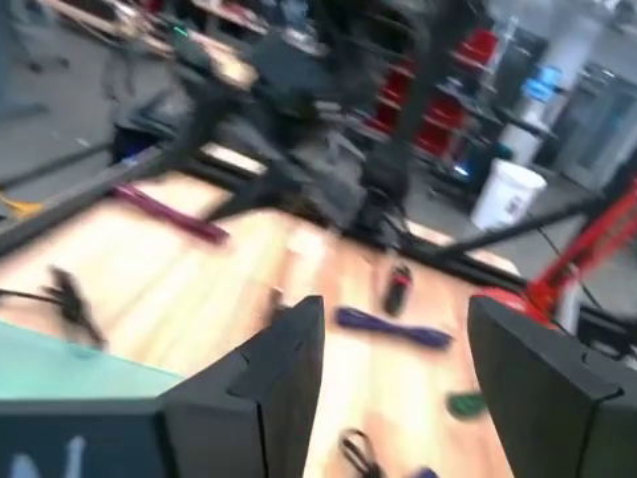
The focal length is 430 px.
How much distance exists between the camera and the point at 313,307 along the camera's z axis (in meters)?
0.099

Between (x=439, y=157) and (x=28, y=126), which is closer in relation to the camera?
(x=28, y=126)

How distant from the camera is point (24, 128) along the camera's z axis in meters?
2.586

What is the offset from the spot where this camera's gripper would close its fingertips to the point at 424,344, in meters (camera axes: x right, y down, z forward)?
(0.120, 0.121, 0.454)

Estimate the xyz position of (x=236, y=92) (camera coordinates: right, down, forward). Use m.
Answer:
(-0.060, -0.110, 0.329)

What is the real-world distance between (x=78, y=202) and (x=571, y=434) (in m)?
0.607

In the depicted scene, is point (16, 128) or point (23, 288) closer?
point (23, 288)

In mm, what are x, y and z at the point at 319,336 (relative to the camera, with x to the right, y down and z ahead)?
(0, 21, 95)

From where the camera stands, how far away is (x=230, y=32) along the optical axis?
4342mm

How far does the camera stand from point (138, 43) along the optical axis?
1892 mm

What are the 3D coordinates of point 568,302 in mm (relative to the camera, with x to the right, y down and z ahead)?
(437, 110, 707)

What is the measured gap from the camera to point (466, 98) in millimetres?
4060

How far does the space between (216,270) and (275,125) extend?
278 mm

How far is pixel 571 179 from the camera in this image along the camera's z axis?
15.073 ft

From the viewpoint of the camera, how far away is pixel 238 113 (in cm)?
33.5

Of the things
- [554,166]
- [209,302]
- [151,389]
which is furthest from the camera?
[554,166]

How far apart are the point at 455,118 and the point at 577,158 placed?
155.7cm

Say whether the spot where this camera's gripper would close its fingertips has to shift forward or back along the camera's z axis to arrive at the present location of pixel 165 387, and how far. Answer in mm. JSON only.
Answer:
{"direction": "forward", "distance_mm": 208}

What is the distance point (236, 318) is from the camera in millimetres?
491

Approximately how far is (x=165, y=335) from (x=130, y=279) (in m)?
0.092

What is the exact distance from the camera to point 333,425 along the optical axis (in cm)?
40.5

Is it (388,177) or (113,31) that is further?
(113,31)

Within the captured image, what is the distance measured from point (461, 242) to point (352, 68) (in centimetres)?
51.2

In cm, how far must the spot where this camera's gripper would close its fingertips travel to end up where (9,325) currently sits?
31.3

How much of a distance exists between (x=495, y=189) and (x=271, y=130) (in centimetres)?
362.6

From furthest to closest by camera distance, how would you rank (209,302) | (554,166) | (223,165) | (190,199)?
(554,166)
(223,165)
(190,199)
(209,302)

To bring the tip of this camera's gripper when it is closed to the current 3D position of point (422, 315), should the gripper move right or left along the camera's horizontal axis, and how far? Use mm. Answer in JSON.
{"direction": "right", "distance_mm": 135}
